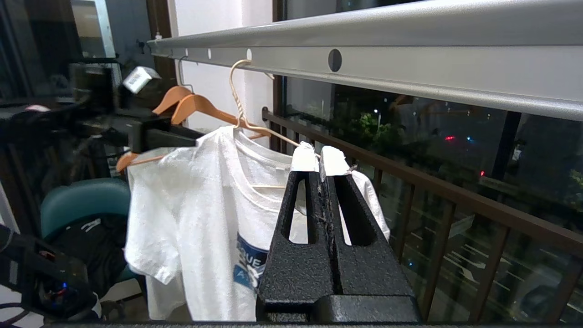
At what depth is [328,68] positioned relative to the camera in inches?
11.05

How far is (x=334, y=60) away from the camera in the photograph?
0.271 m

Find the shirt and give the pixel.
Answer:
(200, 205)

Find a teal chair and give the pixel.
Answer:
(82, 201)
